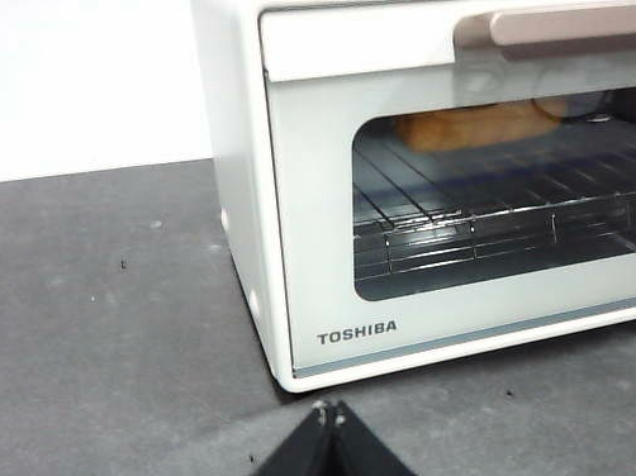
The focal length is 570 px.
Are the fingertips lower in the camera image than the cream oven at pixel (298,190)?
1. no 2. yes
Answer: 2
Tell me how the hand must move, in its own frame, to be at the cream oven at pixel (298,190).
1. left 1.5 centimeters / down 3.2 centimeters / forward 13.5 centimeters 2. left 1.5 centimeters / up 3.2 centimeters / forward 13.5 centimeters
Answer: 2
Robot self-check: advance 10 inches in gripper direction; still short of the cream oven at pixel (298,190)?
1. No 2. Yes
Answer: 1
